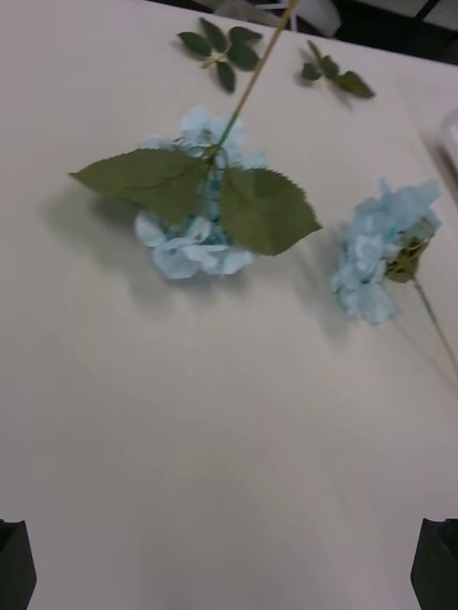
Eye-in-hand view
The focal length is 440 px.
Going by depth from the camera, is pixel column 112, row 337 the nearer one relative to pixel column 382, row 470? (yes/no) Answer: yes
Depth to pixel column 224, row 438, please. Answer: roughly 353 mm
Tell me the distance between the camera and pixel column 132, row 104. Answer: roughly 454 mm
Quick one: depth of pixel column 123, row 344? Answer: roughly 347 mm
How far into the scene is pixel column 79, row 174, counting from the camera? Answer: roughly 347 mm
Range to pixel column 191, row 363? Answer: roughly 367 mm
